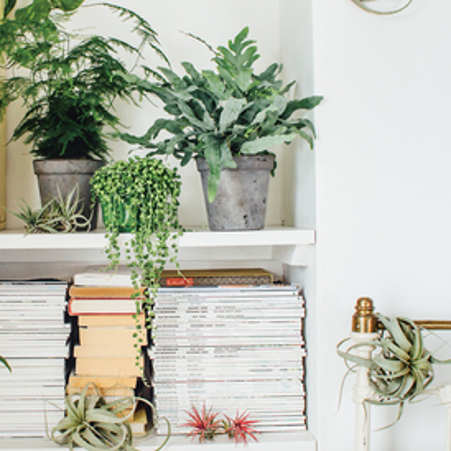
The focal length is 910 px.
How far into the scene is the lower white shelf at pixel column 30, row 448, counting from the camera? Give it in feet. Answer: ~5.5 ft
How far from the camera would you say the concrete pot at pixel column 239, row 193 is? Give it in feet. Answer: ~5.6 ft
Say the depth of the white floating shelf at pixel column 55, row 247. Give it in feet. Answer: ~5.6 ft
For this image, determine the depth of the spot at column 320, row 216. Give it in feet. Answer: ~5.5 ft
